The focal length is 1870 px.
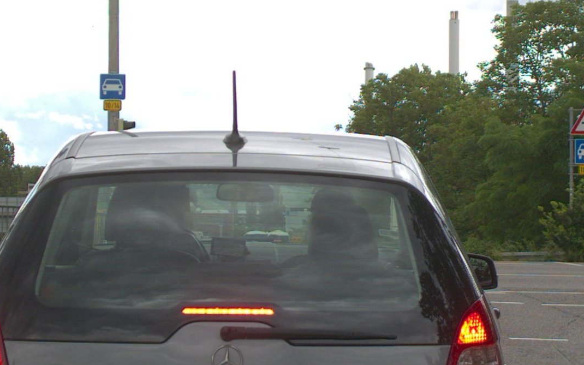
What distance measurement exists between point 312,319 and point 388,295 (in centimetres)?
32

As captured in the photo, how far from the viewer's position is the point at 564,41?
237ft

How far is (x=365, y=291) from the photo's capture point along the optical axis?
5538 millimetres

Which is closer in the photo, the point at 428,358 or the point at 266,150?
the point at 428,358

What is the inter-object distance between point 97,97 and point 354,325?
38.6m

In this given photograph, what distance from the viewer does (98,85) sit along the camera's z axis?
43.6m

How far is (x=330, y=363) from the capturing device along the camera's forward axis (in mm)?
5061

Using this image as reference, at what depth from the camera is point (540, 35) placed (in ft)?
237

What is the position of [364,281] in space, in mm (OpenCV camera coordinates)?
(205, 278, 5262)

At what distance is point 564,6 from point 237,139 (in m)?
69.0

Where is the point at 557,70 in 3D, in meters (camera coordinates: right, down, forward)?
(10.70, -4.46, 75.04)

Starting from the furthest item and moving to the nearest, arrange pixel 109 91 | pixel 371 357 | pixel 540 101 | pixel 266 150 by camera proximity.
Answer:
pixel 540 101
pixel 109 91
pixel 266 150
pixel 371 357

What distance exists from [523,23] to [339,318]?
7176 cm

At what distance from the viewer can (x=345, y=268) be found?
6.12 m

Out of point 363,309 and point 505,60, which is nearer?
point 363,309

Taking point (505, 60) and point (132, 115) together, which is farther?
point (505, 60)

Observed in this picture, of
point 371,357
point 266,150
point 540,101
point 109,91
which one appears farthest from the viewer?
point 540,101

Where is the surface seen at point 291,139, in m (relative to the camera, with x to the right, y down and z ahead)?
(0.00, -0.14, 6.11)

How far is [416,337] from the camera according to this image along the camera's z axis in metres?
5.11

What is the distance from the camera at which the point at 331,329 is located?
5118 millimetres

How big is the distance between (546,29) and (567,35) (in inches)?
39.4

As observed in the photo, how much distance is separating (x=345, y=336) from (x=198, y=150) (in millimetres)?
926

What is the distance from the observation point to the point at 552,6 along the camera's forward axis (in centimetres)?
7417
